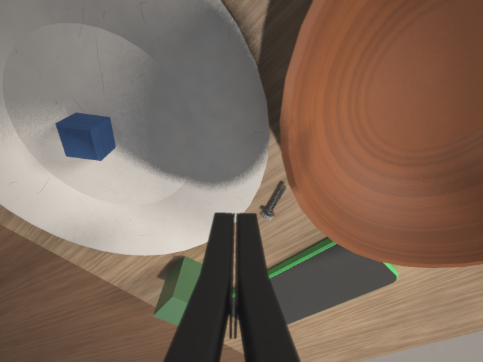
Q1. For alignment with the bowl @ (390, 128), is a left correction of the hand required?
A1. no

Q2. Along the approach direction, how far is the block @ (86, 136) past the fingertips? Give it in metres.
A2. 0.042 metres along the approach axis.

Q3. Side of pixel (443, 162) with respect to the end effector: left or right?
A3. Looks like right.

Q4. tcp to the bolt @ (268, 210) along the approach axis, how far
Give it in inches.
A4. 2.1 inches.

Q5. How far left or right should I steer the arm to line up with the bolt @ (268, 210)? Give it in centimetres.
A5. Roughly 2.2 centimetres to the right for the bolt @ (268, 210).

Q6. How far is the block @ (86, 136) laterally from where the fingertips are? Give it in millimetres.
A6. Just about 75 millimetres to the left.

